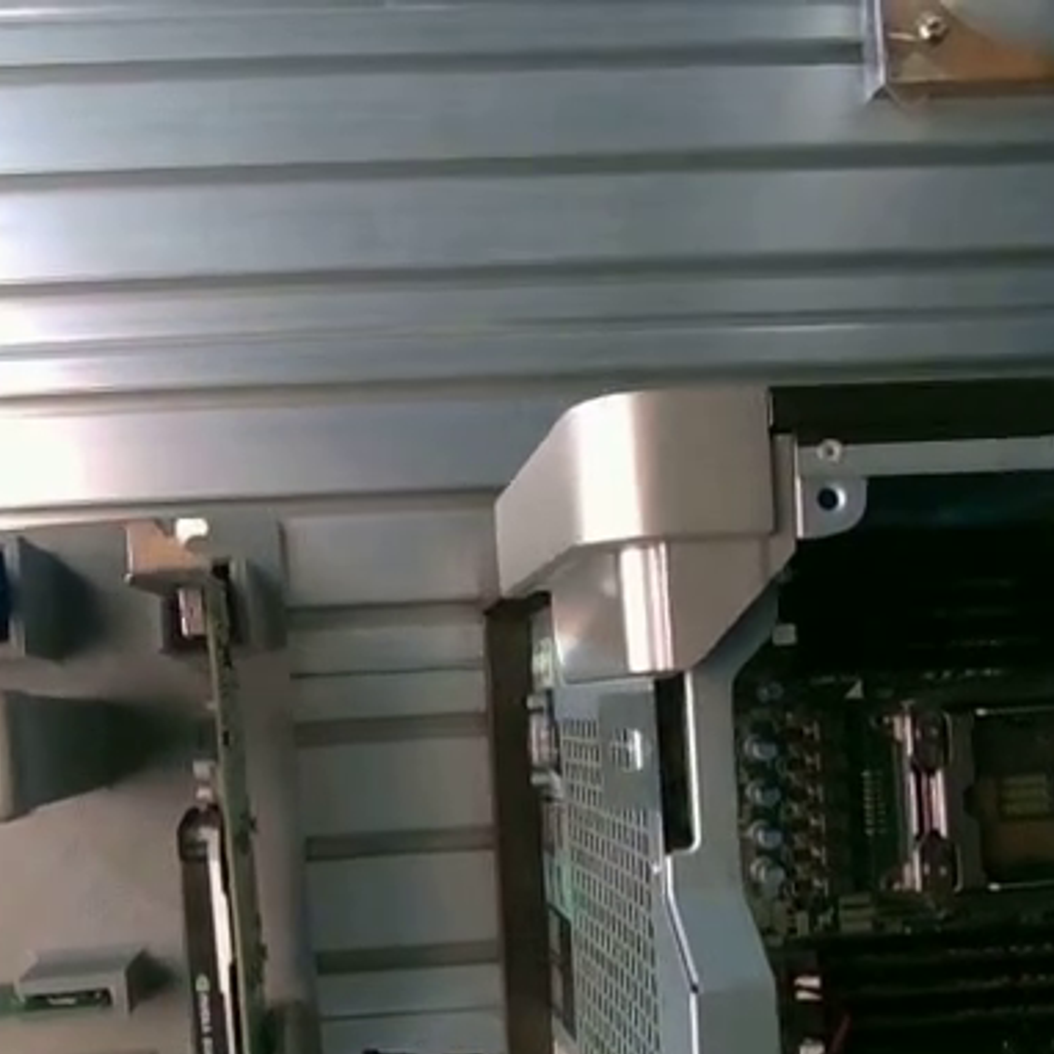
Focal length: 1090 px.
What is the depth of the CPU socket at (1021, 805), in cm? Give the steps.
Actual span ≈ 6.7 cm
Endpoints: (1013, 694), (1028, 892)
Span in the image = sqrt((1028 - 1013)^2 + (892 - 694)^2) = 199 px
Depth = focal length * actual span / span in the image = 1090 * 6.7 / 199 = 36.7 cm
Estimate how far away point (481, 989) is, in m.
0.378
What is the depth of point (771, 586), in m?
0.229
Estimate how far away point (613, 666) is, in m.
0.247
